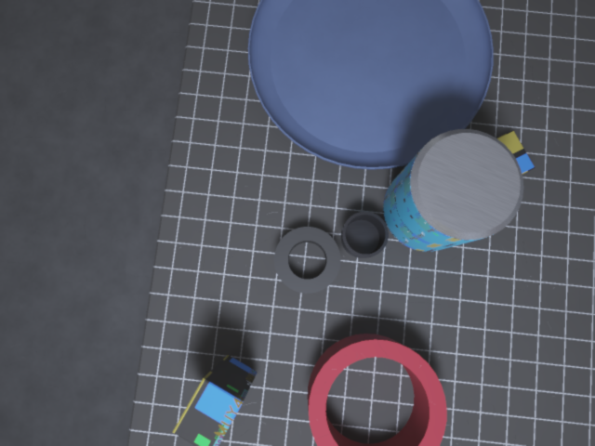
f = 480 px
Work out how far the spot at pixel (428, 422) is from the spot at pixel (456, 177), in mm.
approximately 179 millimetres
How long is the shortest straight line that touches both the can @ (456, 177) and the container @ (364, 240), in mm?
approximately 5 millimetres
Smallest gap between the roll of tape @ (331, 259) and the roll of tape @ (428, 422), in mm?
approximately 45 millimetres
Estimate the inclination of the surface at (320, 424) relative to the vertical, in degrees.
approximately 90°
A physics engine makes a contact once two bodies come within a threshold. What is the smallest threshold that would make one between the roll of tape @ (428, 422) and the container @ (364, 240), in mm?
approximately 62 millimetres
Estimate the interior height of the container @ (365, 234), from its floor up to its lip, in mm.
approximately 25 millimetres
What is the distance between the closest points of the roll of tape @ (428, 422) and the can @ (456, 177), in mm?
approximately 77 millimetres
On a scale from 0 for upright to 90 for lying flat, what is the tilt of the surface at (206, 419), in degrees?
approximately 90°
